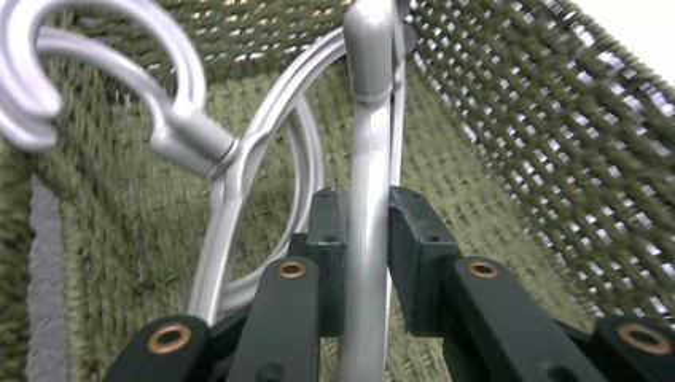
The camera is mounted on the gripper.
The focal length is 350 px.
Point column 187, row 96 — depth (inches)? 5.1 inches.
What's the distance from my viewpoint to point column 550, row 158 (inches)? 8.3 inches.
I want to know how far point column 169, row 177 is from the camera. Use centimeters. 22.4 centimeters.
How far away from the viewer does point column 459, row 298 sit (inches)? 2.6 inches.
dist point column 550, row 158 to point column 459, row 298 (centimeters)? 18.4 centimeters.
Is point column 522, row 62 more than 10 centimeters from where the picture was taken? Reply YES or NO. YES.
